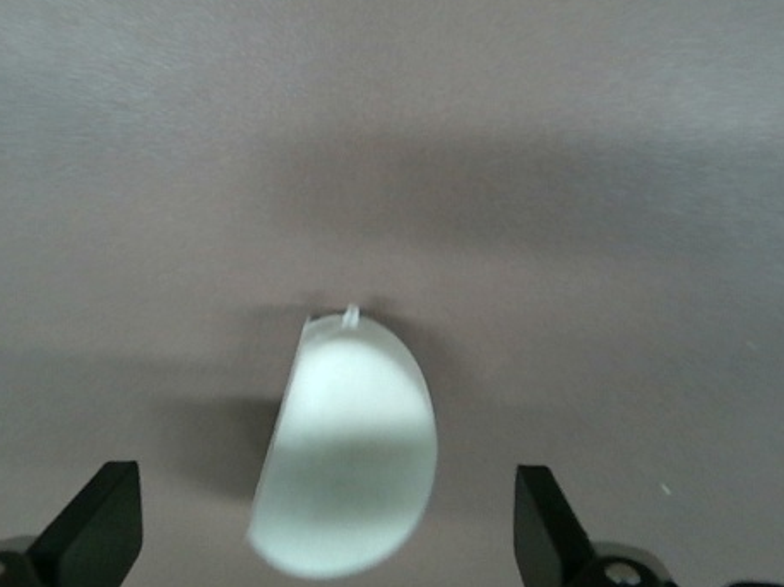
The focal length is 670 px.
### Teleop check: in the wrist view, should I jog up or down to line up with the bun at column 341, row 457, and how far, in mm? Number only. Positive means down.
-12

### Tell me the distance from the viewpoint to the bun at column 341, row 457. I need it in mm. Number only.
166

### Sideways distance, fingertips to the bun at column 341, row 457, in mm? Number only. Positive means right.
+4

